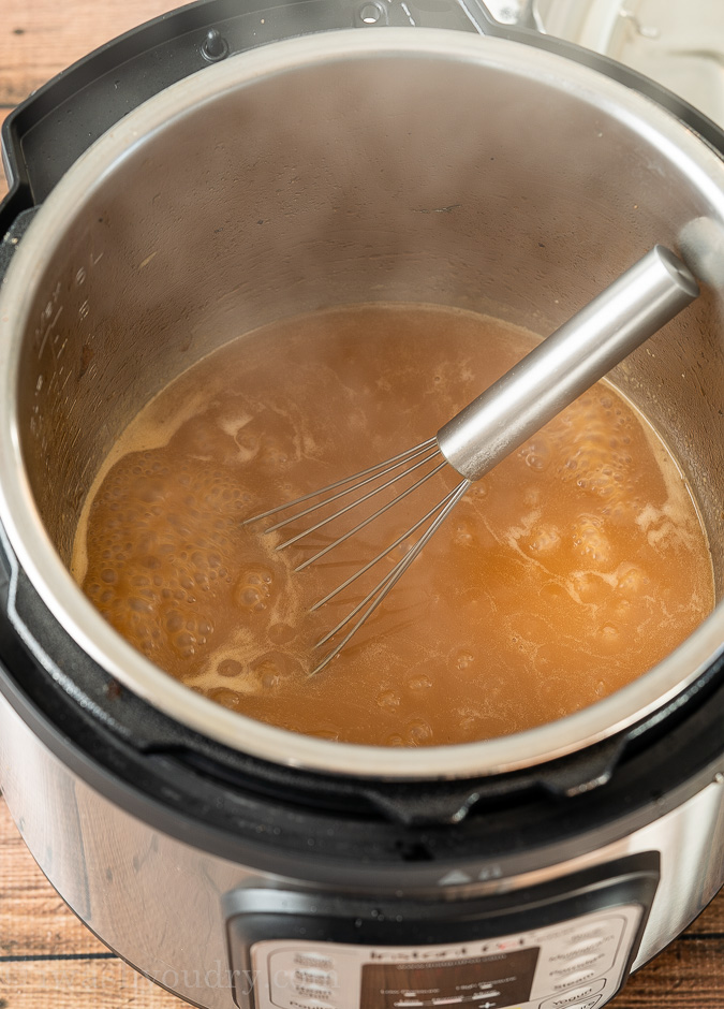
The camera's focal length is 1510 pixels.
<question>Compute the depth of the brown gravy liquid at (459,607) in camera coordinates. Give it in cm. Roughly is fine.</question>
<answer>51</answer>
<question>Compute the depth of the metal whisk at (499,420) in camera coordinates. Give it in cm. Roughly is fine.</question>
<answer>46</answer>
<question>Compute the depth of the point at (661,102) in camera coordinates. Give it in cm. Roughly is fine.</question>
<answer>48</answer>
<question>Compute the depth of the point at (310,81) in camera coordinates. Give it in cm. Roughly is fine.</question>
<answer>48</answer>
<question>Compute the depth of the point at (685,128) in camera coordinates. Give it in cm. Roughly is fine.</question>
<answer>46</answer>
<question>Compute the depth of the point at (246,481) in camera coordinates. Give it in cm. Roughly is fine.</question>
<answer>54</answer>
